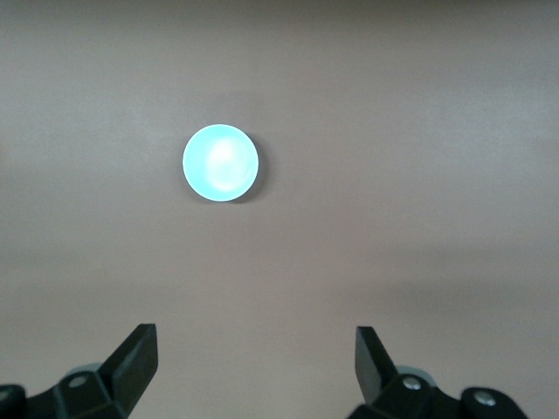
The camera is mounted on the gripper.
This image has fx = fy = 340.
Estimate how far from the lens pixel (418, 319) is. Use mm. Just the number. 587
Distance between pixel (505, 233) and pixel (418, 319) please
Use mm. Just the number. 206
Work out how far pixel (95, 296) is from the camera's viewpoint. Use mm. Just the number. 611
